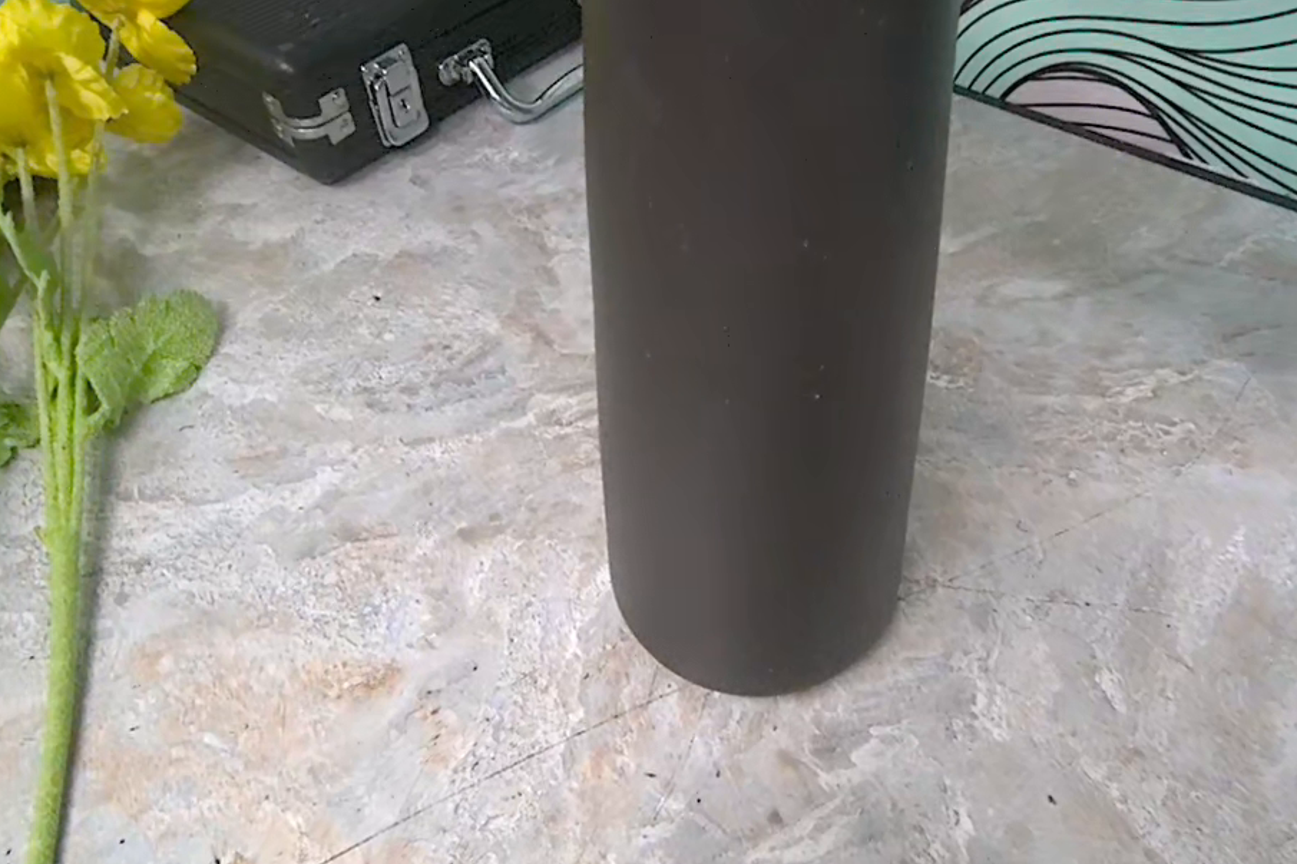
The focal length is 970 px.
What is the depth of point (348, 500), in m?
0.367
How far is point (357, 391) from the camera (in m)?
0.404
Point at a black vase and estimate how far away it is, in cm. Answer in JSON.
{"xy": [771, 55], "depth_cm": 17.9}
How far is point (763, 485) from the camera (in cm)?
25.2
